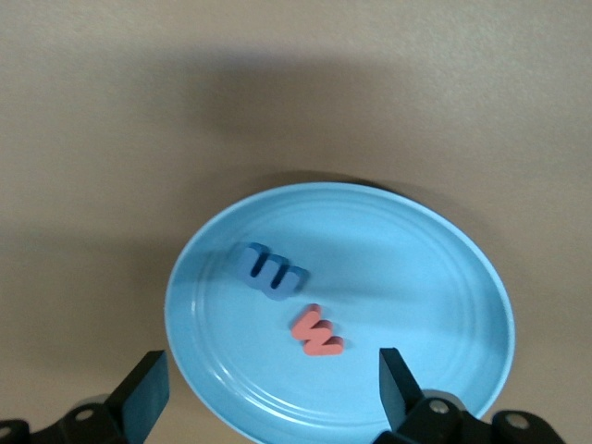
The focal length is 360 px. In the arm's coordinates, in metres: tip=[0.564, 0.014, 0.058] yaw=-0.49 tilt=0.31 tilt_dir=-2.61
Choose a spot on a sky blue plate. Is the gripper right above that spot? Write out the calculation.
Sky blue plate: at (400, 279)
Spot straight below the gripper: (293, 290)
Offset right in the image ~ 0.061 m
Offset up in the image ~ 0.010 m
Image right, in the arm's axes = (cos(yaw), sin(yaw)) = (cos(-0.49), sin(-0.49)) = (0.882, -0.471)
Image up, in the arm's axes = (-sin(yaw), cos(yaw)) = (0.471, 0.882)
Move = offset right * image right + offset up * image up = 0.061 * (0.882, -0.471) + 0.010 * (0.471, 0.882) = (0.059, -0.020) m
New position = tip + move = (0.564, 0.014) + (0.059, -0.020) = (0.623, -0.006) m
Length of the move = sqrt(0.059**2 + (-0.020)**2) = 0.062 m
Lined up (within 0.02 m)? 0.062 >= 0.02, so no
